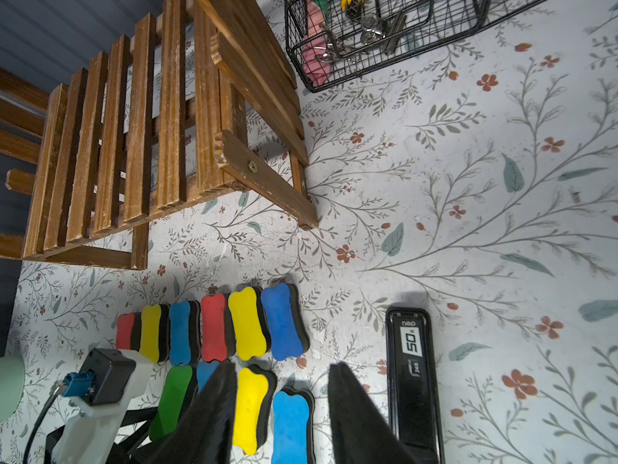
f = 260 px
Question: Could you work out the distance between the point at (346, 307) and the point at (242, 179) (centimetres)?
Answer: 17.1 centimetres

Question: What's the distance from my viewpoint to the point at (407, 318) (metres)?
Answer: 0.226 metres

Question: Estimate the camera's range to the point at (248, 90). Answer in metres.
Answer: 0.202 metres

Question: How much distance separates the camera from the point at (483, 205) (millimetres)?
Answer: 254 millimetres

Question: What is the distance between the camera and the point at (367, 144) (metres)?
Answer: 0.305 metres

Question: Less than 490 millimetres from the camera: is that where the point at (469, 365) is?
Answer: Yes

